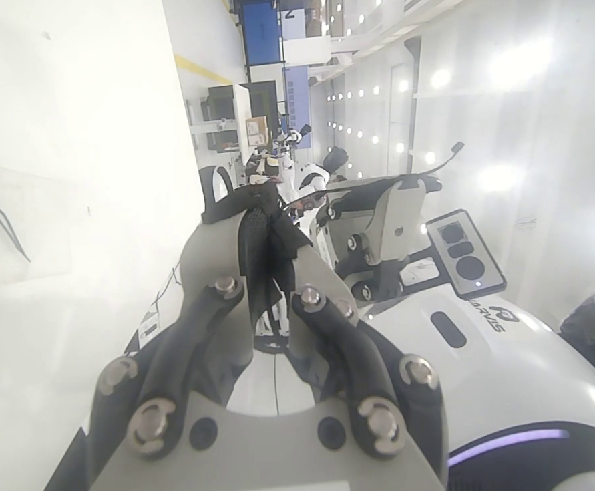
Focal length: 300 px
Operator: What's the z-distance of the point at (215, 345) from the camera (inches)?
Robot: About 3.4 inches
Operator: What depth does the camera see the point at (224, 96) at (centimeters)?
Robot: About 277.1 centimeters
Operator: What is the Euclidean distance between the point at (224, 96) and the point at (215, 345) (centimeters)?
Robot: About 315.9 centimeters
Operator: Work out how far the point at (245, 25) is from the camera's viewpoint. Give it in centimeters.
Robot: About 509.1 centimeters
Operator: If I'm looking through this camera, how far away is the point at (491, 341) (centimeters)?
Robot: About 41.8 centimeters
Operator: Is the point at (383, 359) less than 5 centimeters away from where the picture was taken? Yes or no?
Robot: No
